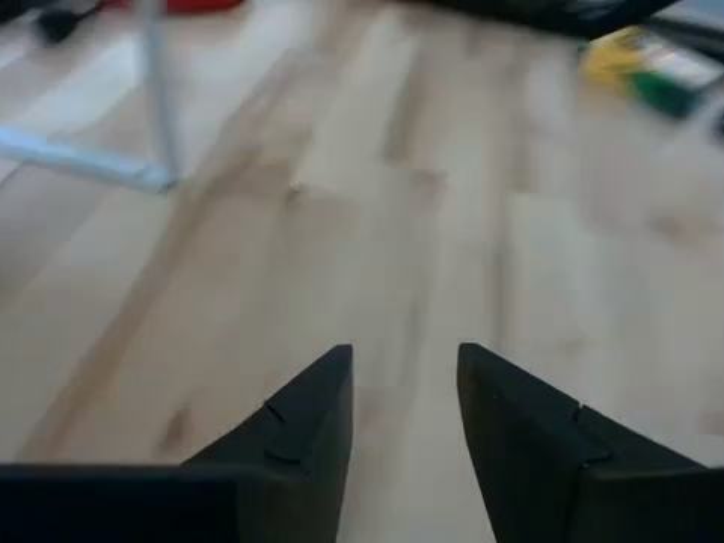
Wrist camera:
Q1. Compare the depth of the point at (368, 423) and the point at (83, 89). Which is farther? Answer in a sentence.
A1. Measured from the camera, the farther of the point at (368, 423) and the point at (83, 89) is the point at (83, 89).

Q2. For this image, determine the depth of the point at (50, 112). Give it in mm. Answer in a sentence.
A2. Measured from the camera, the point at (50, 112) is 305 millimetres away.

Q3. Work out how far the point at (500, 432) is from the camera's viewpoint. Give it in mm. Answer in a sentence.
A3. In camera coordinates, the point at (500, 432) has a depth of 82 millimetres.

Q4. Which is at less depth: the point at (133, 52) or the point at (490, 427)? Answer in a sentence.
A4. Out of the point at (133, 52) and the point at (490, 427), closest to the camera is the point at (490, 427).

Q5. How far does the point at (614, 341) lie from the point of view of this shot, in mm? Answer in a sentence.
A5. From the viewpoint of this photo, the point at (614, 341) is 238 millimetres away.

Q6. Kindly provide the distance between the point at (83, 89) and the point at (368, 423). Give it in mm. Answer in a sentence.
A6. In the real scene, the point at (83, 89) and the point at (368, 423) are separated by 294 millimetres, point to point.

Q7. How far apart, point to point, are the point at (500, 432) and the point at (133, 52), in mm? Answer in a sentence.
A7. Measured point to point, the point at (500, 432) and the point at (133, 52) are 398 millimetres apart.

